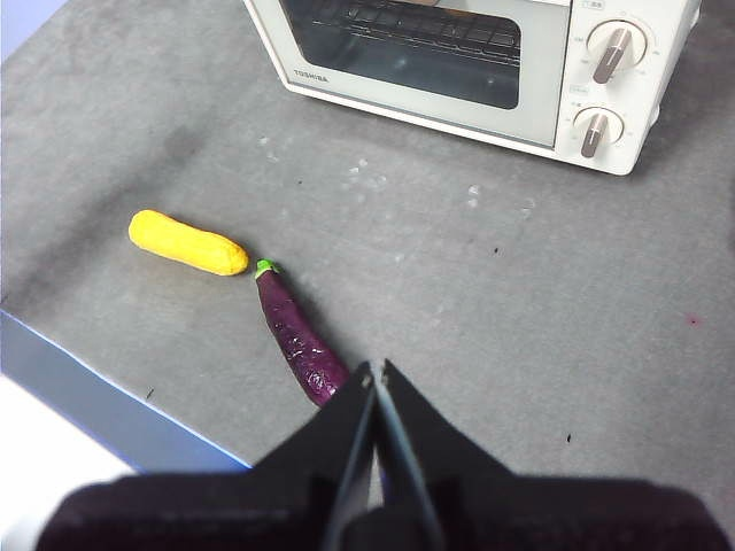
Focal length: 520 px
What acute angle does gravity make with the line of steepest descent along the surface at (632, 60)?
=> about 5 deg
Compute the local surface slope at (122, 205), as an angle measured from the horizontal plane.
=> about 0 deg
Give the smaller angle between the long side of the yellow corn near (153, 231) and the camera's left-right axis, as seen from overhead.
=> about 27 deg
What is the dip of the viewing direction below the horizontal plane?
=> about 60 deg
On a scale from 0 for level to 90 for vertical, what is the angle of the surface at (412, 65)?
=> about 53 deg
